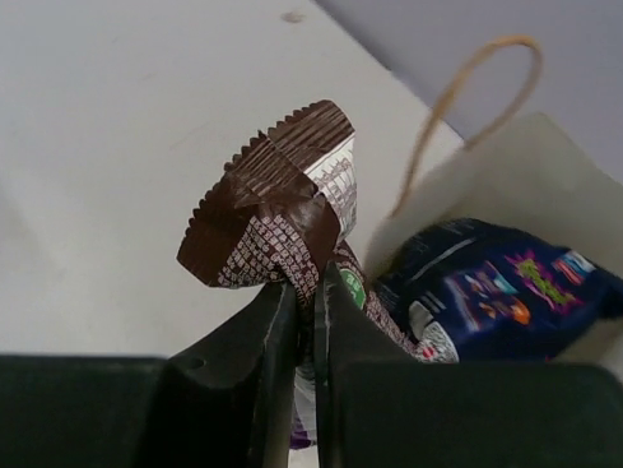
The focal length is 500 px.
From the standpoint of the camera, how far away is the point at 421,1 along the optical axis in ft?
1.982

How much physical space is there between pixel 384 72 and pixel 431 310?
18.77 inches

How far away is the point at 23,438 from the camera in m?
0.031

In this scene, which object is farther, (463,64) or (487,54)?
(463,64)

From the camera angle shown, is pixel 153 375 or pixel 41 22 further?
pixel 41 22

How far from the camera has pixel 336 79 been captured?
0.688m

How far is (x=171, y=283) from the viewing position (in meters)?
0.534

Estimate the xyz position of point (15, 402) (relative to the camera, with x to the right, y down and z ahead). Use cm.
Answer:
(-1.9, 1.1, 3.3)

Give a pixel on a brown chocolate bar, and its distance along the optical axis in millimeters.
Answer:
[268, 211], 116 millimeters

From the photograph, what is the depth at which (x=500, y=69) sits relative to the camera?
568 mm

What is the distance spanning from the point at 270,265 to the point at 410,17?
604 mm

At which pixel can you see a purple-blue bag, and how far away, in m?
[497,286], 0.334 m

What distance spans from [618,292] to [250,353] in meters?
0.307

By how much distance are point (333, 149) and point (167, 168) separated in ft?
1.648

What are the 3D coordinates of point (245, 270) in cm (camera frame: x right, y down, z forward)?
(-1.6, 0.9, 12.0)

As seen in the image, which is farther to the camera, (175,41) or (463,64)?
(175,41)

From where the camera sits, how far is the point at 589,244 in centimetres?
37.0

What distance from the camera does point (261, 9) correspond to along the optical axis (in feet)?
2.424

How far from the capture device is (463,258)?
0.354 m
